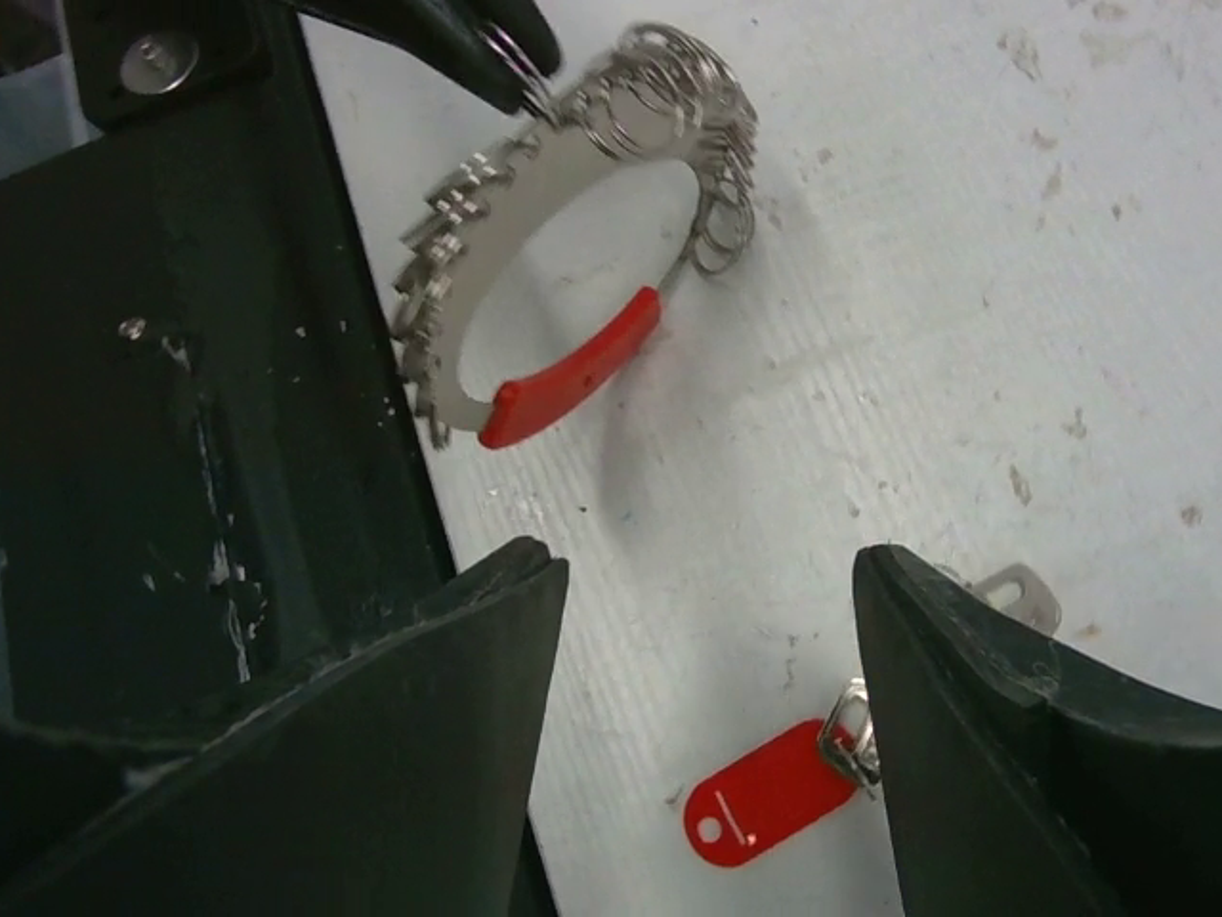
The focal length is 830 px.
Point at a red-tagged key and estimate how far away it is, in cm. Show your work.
Pixel: (779, 788)
Edges: (689, 842), (825, 761)
Size in the image = sqrt((825 - 689)^2 + (842 - 761)^2) = 158 px
True size: about 4.0 cm
Distance = focal length * true size / size in the image = 830 * 4.0 / 158 = 21.0 cm
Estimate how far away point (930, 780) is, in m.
0.099
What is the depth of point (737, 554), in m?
0.231
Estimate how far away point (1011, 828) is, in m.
0.073
